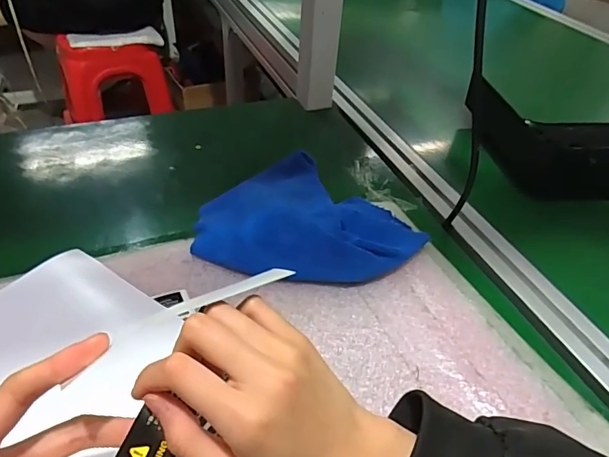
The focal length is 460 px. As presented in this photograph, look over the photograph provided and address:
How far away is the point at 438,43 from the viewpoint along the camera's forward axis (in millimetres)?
1185

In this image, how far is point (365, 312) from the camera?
371 millimetres

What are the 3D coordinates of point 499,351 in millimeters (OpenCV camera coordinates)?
(148, 93, 349)

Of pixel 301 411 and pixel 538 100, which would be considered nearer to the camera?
pixel 301 411

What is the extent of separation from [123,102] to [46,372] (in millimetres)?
1688

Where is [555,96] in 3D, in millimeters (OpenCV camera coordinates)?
(551, -290, 1008)

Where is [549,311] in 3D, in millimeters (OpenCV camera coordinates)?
(213, 72, 398)

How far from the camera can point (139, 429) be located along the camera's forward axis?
0.215m

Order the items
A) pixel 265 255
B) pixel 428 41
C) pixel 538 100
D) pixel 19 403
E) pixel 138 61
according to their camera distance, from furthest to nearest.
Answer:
pixel 138 61, pixel 428 41, pixel 538 100, pixel 265 255, pixel 19 403

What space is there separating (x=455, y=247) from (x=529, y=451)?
0.256 m

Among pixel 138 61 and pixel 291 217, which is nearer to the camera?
pixel 291 217

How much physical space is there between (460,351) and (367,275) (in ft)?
0.308

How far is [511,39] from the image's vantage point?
1.061 meters

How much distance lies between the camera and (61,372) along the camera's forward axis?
196 millimetres

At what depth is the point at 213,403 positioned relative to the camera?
0.635 feet

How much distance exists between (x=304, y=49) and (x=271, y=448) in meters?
0.521

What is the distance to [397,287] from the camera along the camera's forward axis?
15.32 inches

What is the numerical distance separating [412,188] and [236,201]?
0.651ft

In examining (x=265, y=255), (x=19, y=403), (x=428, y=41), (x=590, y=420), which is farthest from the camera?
(x=428, y=41)

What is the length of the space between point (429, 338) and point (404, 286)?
0.171ft

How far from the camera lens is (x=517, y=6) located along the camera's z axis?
1024mm

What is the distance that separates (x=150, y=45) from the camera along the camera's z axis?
59.32 inches
